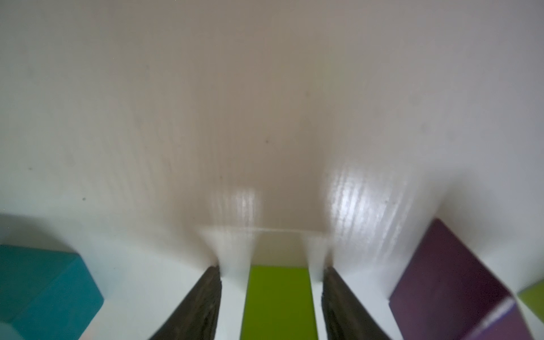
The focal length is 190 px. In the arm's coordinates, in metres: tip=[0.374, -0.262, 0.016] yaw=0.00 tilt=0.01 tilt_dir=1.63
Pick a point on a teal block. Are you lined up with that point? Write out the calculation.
Teal block: pixel (51, 300)
Spot straight below the gripper: (271, 274)
Gap right in the picture ≈ -0.099 m
Gap up in the picture ≈ 0.001 m
Picture right, in the arm's axes = (cos(yaw), sin(yaw)) = (cos(0.00), sin(0.00)) = (1.000, 0.000)
Picture up, in the arm's axes = (-sin(yaw), cos(yaw)) = (0.000, 1.000)
Move = gap right × picture right + gap up × picture up = -0.099 × (1.000, 0.000) + 0.001 × (0.000, 1.000) = (-0.099, 0.001) m
Target = tip + move = (0.374, -0.262) + (-0.099, 0.001) = (0.275, -0.261) m
Distance to move = √((-0.099)² + 0.001²) = 0.099 m
Lined up (within 0.02 m)? 0.099 ≥ 0.02, so no
